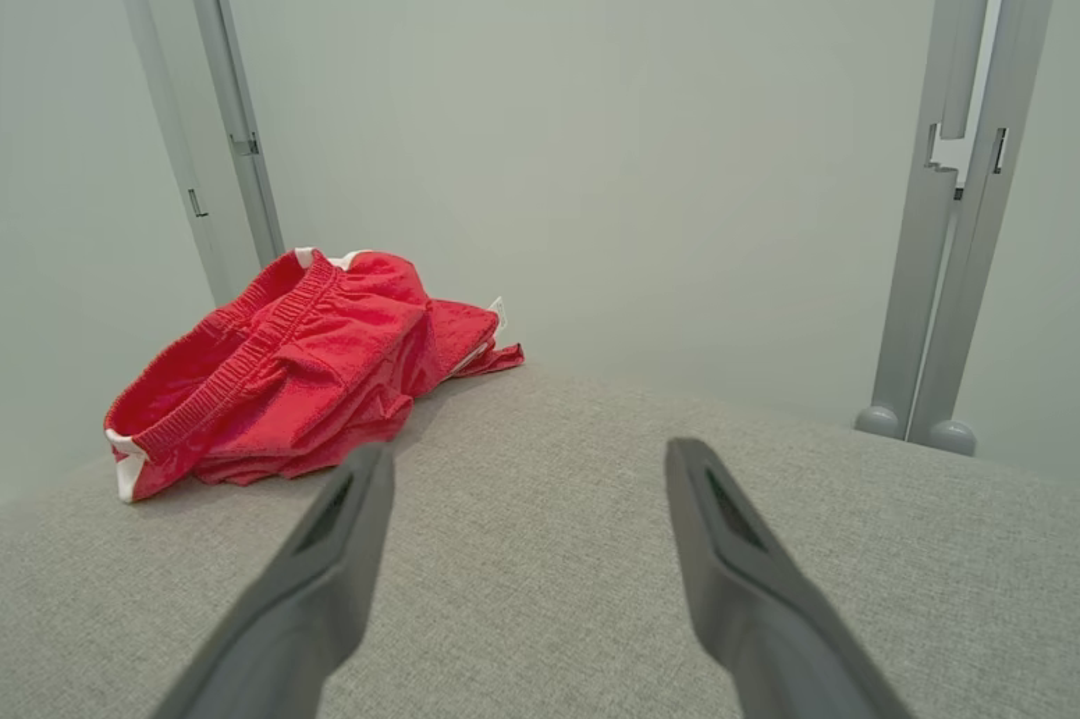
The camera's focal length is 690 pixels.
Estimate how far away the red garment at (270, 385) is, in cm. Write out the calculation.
Actual size ~ 21.8 cm
Opposite edges: (118, 474), (426, 295)
Size in pixels = sqrt((426 - 118)**2 + (474 - 295)**2) = 356 px
Depth = focal length * actual size / size in pixels = 690 * 21.8 / 356 = 42.3 cm
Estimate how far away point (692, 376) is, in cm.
80.3
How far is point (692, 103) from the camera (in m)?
0.680
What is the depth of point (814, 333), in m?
0.695
